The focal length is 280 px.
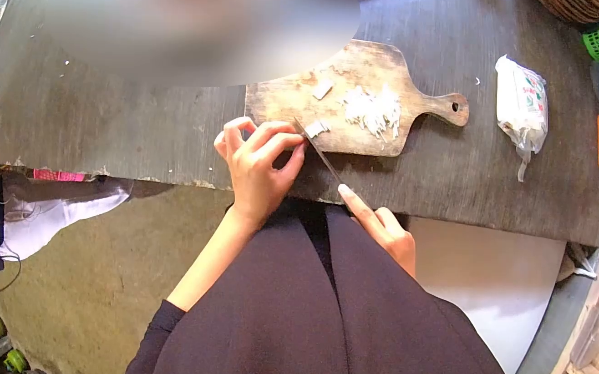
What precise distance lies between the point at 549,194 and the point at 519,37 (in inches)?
12.28

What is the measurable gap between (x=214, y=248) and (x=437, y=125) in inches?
13.86

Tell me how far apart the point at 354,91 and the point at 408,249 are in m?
0.211

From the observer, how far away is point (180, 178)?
372 mm

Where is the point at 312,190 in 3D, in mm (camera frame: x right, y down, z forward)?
(17, 5, 376)

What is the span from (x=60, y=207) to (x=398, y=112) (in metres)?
1.062

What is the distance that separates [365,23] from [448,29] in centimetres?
14.6

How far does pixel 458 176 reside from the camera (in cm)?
37.9

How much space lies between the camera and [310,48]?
0.347 meters

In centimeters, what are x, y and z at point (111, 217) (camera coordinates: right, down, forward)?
(-107.9, 15.2, 134.9)

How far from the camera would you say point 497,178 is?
381 mm

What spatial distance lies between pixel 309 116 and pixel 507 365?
2.884ft

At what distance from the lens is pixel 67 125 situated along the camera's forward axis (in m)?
0.349

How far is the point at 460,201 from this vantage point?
1.253 feet

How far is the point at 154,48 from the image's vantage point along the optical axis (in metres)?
0.345

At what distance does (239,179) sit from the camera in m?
0.320

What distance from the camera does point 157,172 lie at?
36.7 centimetres

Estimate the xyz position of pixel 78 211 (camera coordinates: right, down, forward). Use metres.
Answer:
(-0.869, 0.074, 0.855)
